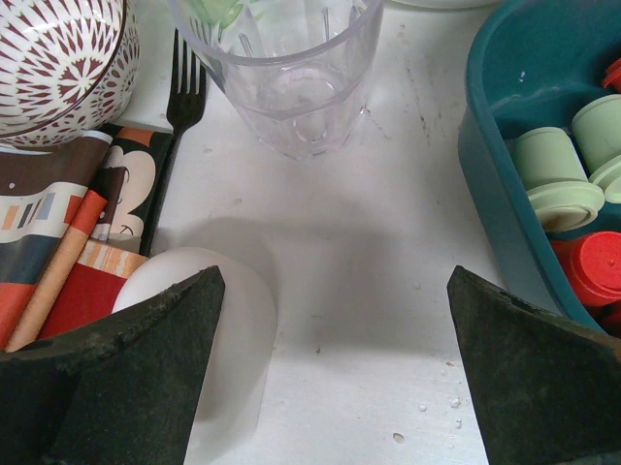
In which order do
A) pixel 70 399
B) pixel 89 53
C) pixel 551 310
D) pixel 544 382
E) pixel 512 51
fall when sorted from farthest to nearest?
pixel 89 53 → pixel 512 51 → pixel 551 310 → pixel 544 382 → pixel 70 399

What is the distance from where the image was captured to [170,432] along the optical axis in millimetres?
98

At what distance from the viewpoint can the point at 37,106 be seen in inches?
9.02

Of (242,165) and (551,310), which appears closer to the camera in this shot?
(551,310)

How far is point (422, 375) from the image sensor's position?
0.173m

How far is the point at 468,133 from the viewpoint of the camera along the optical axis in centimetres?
16.2

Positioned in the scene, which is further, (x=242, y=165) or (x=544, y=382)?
(x=242, y=165)

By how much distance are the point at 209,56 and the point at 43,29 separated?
0.175m

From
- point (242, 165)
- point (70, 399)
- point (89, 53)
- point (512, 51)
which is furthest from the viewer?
point (89, 53)

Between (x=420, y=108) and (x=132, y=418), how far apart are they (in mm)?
198

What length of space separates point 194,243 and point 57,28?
170 mm

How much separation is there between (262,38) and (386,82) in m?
0.084

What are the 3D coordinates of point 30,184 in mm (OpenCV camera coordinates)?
(-160, -28, 215)

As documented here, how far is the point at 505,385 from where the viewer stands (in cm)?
9.8

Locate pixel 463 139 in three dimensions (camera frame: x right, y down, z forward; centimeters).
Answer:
(7.0, -4.3, 17.3)

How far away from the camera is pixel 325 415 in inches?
6.83

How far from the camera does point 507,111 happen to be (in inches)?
7.80

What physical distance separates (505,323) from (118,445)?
9.4 centimetres

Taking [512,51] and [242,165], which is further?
[242,165]

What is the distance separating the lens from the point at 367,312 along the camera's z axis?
18.4 cm

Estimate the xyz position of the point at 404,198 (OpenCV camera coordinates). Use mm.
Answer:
(49, -19, 198)

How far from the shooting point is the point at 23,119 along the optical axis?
0.222m

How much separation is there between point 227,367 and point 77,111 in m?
0.140
